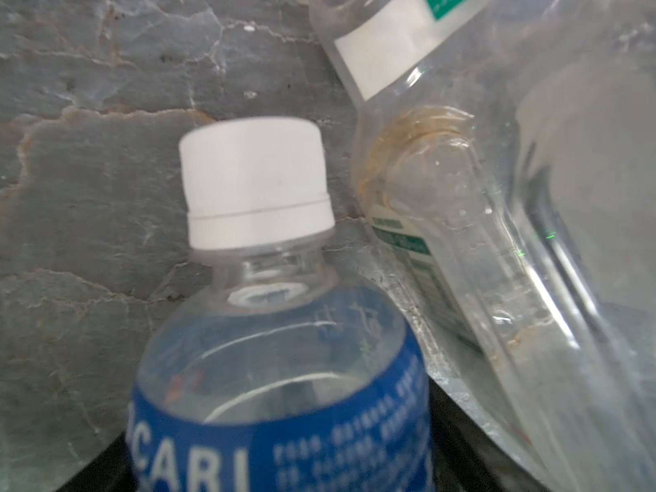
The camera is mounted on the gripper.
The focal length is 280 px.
Distance of the spot at 48,337 from the lens in m? Number only. 0.083
The spot at 437,424 or the spot at 561,74: which one is nearer the camera? spot at 437,424
How far do you reckon the spot at 192,102 is from the spot at 51,371 in m? Number only. 0.095
